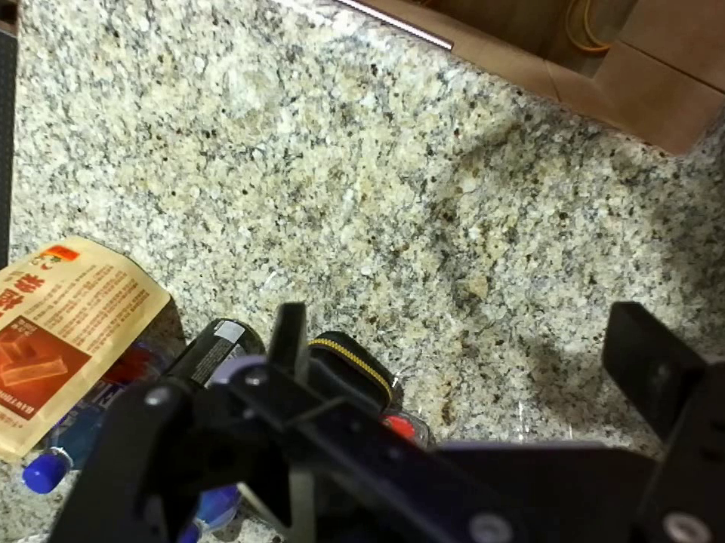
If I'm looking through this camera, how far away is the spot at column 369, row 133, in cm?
45.5 cm.

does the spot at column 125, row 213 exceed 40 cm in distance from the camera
Yes.

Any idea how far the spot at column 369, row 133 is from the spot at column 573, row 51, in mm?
270 mm.

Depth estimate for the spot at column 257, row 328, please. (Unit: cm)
57.6 cm.

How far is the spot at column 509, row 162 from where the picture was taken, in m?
0.439 m.

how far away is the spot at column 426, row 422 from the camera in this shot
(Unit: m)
0.576 m.

